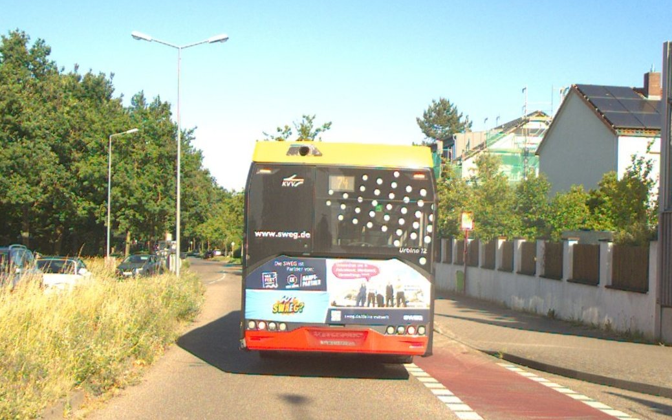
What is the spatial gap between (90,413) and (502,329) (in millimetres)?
15718

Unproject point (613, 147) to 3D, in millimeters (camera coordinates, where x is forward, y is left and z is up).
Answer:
(38719, -10268, 2186)

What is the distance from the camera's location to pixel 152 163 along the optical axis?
6954 centimetres

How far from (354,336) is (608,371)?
4276 mm

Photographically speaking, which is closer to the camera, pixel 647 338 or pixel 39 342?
pixel 39 342

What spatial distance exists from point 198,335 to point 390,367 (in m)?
5.76

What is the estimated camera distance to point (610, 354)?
1766cm

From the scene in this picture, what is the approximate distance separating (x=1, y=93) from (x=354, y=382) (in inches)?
2067

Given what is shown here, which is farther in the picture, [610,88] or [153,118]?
[153,118]

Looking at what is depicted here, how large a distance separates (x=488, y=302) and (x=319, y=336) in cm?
2290

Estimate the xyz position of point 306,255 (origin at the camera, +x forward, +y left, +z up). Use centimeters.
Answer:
(1331, 37, -55)

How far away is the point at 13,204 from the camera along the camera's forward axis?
6072 cm

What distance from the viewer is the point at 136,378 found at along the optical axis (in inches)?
515

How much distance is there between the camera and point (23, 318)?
39.3 feet

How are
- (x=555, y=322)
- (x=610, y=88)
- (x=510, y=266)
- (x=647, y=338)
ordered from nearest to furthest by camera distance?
(x=647, y=338) → (x=555, y=322) → (x=510, y=266) → (x=610, y=88)

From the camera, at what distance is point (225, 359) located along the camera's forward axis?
16.2 metres

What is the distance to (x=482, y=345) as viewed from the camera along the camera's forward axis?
20890mm

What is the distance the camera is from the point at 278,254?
43.6ft

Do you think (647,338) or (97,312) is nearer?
(97,312)

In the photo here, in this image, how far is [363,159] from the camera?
1333 centimetres

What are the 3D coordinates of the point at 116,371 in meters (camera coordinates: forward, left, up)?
(12.06, 2.54, -1.78)

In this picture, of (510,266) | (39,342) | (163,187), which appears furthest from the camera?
(163,187)

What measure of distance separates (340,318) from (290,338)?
685 millimetres
